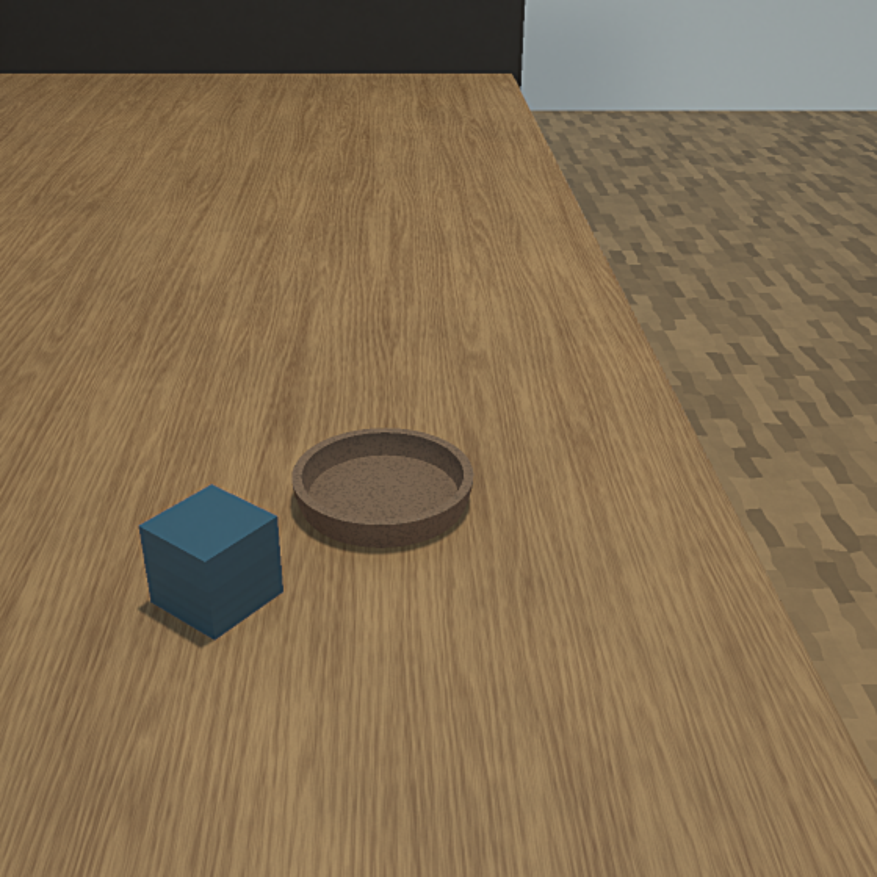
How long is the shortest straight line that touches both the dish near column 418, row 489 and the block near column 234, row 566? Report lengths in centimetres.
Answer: 3.3
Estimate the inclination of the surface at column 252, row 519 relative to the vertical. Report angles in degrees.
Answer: 89
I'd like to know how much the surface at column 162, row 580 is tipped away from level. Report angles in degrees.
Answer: 90
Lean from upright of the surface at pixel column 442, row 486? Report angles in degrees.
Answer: 90
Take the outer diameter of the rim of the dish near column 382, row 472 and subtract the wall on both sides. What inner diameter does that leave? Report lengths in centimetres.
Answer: 6.7
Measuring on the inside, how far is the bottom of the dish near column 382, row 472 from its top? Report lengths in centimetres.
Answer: 1.1
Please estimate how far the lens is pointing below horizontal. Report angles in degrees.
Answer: 30
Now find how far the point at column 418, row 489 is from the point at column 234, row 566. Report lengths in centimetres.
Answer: 10.7
